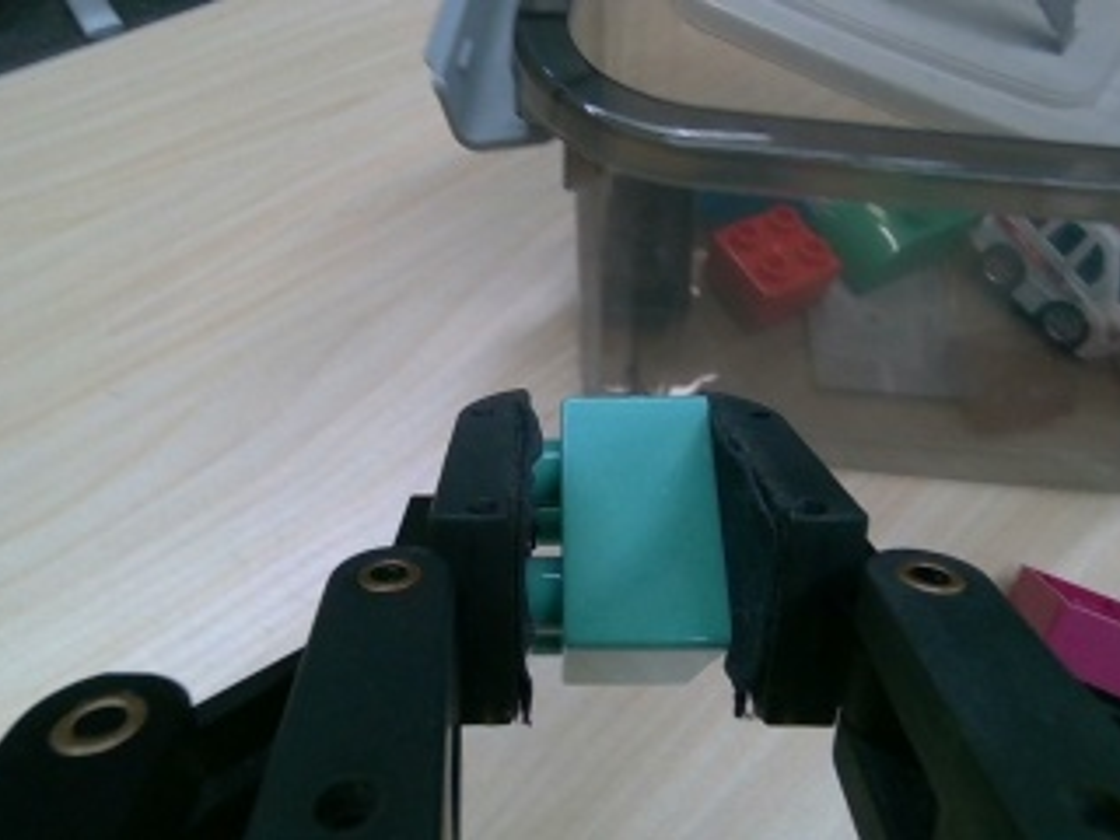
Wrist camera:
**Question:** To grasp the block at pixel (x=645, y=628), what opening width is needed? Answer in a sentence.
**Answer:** The span of the block at pixel (x=645, y=628) from edge to edge is 19 mm.

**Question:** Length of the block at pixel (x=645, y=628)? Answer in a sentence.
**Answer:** In real life, the block at pixel (x=645, y=628) is about 38 mm long.

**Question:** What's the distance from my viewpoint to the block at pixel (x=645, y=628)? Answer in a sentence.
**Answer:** The z-distance from the camera to the block at pixel (x=645, y=628) is 89 mm.

